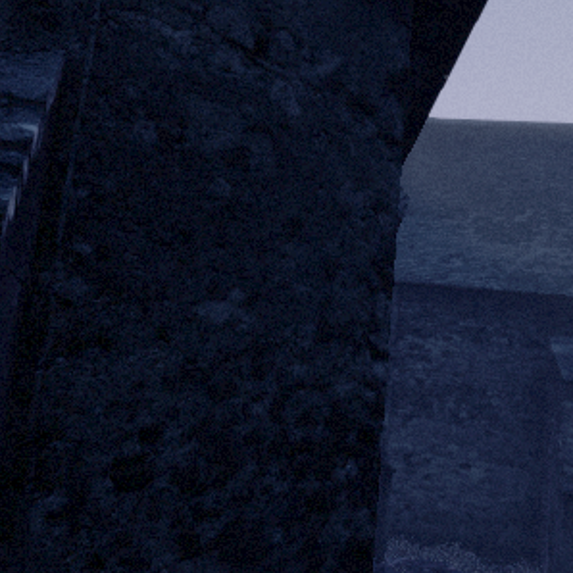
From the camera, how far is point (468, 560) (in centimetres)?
1592

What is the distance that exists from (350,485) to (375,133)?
262cm

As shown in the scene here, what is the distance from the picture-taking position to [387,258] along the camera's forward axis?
5005 mm

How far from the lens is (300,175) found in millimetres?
4266

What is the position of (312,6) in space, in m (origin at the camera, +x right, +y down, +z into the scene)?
(0.15, -1.96, 4.44)

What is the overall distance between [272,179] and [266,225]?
0.31 meters

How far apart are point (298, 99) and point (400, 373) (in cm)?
1364

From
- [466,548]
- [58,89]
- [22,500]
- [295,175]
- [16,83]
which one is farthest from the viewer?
[466,548]

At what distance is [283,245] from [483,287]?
45.7ft

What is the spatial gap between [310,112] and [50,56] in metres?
2.02

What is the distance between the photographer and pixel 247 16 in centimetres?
393

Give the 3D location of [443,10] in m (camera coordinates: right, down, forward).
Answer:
(1.32, -2.44, 5.85)

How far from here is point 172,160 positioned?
11.2 feet

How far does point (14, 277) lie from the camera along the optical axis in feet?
7.12

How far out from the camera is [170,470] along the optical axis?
3321 millimetres

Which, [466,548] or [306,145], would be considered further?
[466,548]

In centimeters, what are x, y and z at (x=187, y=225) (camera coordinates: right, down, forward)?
(-58, -35, 349)

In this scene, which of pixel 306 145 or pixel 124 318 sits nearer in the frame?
pixel 124 318

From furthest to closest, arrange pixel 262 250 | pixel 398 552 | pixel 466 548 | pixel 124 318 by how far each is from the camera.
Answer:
pixel 466 548
pixel 398 552
pixel 262 250
pixel 124 318

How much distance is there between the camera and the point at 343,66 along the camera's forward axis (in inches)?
184

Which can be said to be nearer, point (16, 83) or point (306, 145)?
point (16, 83)

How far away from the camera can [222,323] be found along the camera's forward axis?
366 centimetres

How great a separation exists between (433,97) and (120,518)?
571 centimetres
